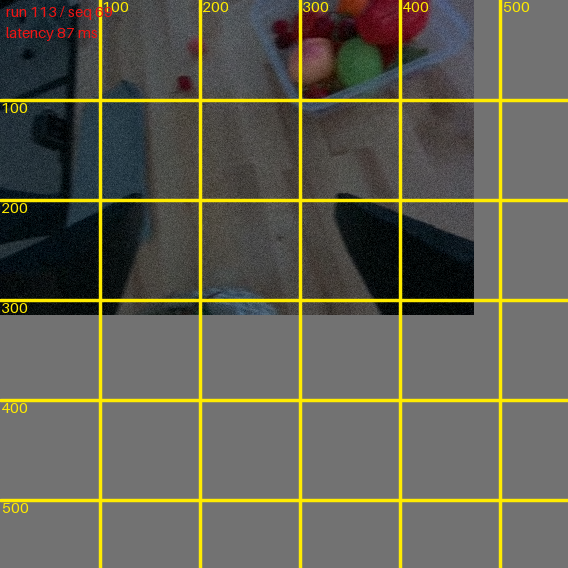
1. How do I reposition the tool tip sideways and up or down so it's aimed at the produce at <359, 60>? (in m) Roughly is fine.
0.13 meters right, then 0.05 meters up
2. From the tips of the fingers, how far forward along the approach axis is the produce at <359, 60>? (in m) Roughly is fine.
about 0.22 meters
